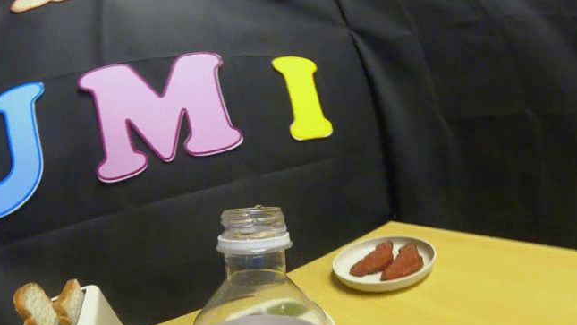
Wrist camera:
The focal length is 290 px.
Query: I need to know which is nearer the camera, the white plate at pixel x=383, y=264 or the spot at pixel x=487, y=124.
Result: the white plate at pixel x=383, y=264
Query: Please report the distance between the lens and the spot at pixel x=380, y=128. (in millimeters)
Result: ~1133 millimeters
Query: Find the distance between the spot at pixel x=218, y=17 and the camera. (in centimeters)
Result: ~77.9 centimeters
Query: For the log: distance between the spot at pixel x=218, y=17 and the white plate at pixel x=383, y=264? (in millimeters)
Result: ~873 millimeters
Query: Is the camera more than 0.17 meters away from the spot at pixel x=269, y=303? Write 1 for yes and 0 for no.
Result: 0
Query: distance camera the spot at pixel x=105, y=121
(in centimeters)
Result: ~54.4 centimeters
